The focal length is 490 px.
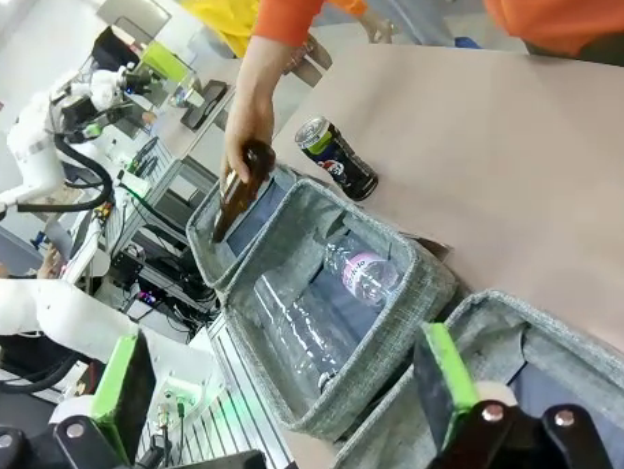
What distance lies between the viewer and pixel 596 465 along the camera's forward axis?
0.259ft

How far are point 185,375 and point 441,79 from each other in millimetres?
762

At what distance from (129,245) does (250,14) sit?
133.2cm

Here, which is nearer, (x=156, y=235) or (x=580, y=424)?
(x=580, y=424)

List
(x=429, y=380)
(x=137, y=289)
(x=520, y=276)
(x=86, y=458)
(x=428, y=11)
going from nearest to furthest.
(x=86, y=458), (x=429, y=380), (x=520, y=276), (x=428, y=11), (x=137, y=289)

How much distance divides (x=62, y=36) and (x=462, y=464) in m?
5.583

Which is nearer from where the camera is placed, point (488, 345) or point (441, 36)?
point (488, 345)

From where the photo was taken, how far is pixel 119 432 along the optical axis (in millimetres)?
105

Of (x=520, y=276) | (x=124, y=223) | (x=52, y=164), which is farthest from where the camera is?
(x=124, y=223)

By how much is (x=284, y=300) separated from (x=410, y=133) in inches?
12.22

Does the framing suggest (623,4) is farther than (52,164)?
No

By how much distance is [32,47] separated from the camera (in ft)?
14.282

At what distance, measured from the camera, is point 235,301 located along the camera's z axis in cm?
69.4

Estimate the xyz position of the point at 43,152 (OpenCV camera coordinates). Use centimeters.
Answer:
(-58.2, -17.5, 95.8)

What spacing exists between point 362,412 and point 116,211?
219.7 cm

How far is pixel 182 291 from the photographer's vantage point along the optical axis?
2.632 meters

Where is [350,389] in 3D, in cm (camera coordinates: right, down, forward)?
(3.8, 14.7, 45.8)

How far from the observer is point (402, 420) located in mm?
423

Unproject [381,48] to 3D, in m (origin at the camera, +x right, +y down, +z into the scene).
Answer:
(0.146, -0.375, 0.956)

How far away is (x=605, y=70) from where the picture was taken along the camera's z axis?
1.618 feet

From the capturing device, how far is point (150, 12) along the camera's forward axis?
4958 millimetres

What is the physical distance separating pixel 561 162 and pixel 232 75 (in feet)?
6.370

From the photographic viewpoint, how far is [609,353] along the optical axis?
0.929 feet
